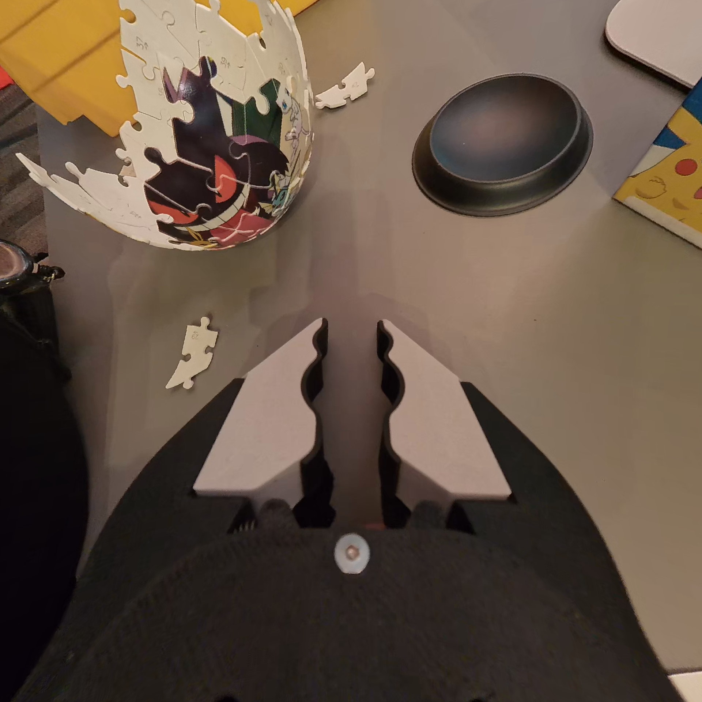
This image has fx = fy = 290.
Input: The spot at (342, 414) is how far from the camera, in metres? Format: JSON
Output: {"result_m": 0.149}
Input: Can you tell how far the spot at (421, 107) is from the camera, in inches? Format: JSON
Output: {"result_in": 7.5}
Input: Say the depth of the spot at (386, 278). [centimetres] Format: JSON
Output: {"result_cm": 16.3}
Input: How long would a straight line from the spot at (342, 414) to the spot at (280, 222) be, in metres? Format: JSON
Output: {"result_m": 0.132}
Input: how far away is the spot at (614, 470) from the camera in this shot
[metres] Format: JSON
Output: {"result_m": 0.114}
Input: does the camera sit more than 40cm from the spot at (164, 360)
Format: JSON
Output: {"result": false}
